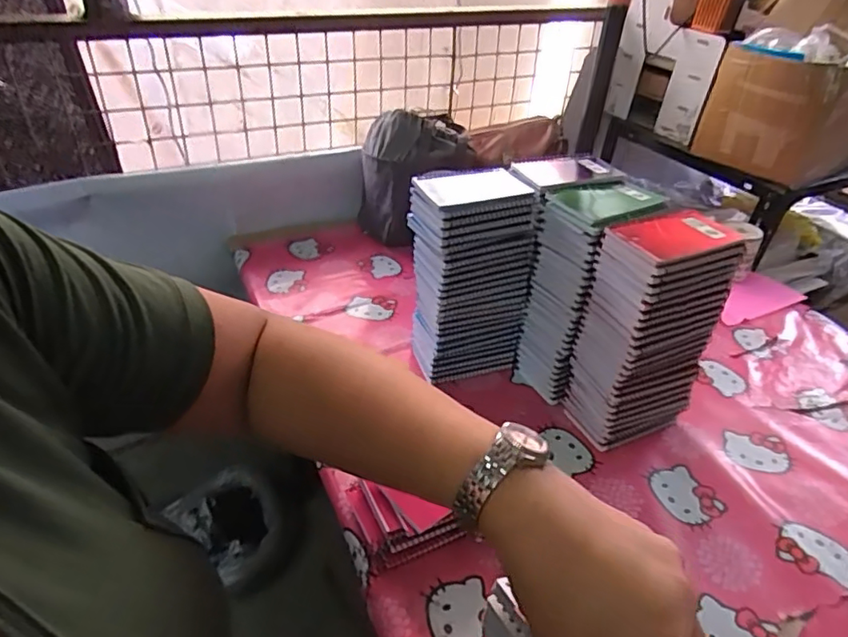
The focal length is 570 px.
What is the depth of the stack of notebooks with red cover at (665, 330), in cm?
69.7
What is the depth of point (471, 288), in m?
0.73
